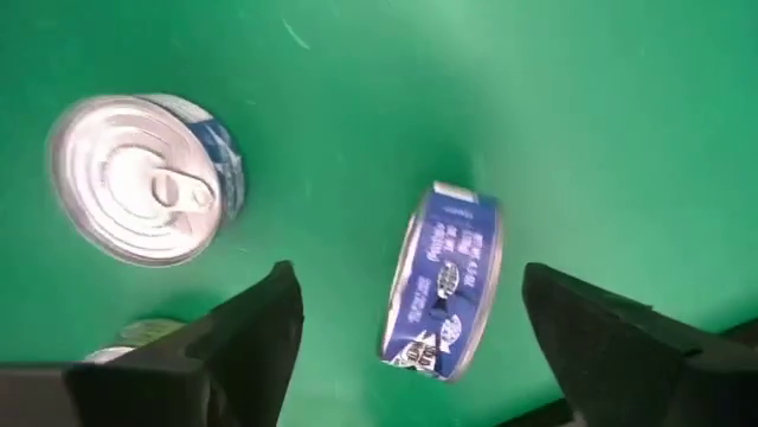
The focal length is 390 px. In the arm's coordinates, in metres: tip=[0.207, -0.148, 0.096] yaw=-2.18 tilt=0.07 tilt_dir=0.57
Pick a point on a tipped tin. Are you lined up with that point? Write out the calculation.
Tipped tin: pixel (441, 281)
Spot straight below the gripper: (421, 265)
Offset right in the picture ≈ 0.006 m
Offset up in the picture ≈ -0.004 m
Picture right, in the arm's axes = (cos(yaw), sin(yaw)) = (cos(-2.18), sin(-2.18)) = (-0.572, -0.820)
Picture up, in the arm's axes = (-sin(yaw), cos(yaw)) = (0.820, -0.572)
Move = offset right × picture right + offset up × picture up = 0.006 × (-0.572, -0.820) + (-0.004) × (0.820, -0.572) = (-0.007, -0.003) m
Target = tip + move = (0.207, -0.148) + (-0.007, -0.003) = (0.200, -0.151) m
Distance to move = √((-0.007)² + (-0.003)²) = 0.008 m
Lined up (within 0.02 m)? 0.008 < 0.02, so yes
